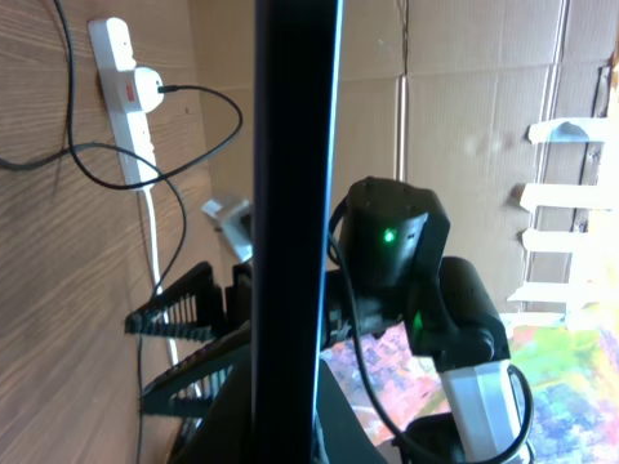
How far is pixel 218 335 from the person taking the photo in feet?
1.119

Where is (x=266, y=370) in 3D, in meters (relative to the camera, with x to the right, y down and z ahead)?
(-0.007, 0.021, 0.063)

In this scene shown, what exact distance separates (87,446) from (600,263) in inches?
44.88

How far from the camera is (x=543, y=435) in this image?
4.112 ft

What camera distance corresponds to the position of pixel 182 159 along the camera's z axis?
76.7 cm

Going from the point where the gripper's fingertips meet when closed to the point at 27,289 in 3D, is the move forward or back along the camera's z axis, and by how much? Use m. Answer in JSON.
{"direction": "forward", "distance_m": 0.236}

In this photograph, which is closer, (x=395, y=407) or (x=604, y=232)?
(x=604, y=232)

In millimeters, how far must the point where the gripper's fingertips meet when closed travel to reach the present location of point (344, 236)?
220

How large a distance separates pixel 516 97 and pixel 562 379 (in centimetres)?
77.2

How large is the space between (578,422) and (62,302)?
138.8 cm

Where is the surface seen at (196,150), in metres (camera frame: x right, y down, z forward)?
(-0.238, -0.172, 0.861)

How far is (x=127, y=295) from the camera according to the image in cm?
51.1

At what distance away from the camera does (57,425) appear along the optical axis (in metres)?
0.361

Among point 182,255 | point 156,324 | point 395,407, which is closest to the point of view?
point 156,324

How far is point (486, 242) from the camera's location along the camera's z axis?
3.410 ft

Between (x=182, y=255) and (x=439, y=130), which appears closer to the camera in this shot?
(x=182, y=255)

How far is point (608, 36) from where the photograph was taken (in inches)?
34.77

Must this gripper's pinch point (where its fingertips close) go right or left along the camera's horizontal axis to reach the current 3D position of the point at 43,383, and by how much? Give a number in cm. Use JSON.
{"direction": "left", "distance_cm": 22.3}

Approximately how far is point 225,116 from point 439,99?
466mm

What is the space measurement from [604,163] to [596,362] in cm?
54.4

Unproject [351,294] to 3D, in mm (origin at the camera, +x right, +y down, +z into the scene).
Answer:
(30, 46, 313)

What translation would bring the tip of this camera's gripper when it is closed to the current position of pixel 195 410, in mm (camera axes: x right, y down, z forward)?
(-57, 70, 143)

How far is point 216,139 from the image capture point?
0.946 metres

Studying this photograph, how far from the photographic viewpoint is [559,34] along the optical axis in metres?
0.880

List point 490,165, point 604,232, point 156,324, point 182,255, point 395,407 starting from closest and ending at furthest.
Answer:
point 156,324
point 182,255
point 490,165
point 604,232
point 395,407

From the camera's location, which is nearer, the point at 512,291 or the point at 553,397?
the point at 512,291

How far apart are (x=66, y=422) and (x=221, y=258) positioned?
66.1cm
